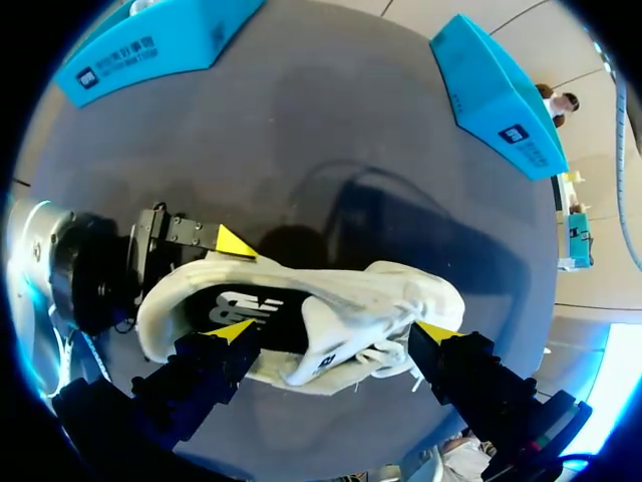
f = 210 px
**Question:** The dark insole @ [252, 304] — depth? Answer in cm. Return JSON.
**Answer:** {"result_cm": 15.6}

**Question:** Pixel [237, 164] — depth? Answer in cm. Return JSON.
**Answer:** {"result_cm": 19.0}

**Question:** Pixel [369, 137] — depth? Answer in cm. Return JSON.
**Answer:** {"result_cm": 23.3}

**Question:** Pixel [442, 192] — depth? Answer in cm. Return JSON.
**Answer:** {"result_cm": 26.1}

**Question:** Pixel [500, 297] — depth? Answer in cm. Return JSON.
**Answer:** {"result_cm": 30.1}

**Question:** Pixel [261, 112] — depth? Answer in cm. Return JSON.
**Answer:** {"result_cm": 19.7}

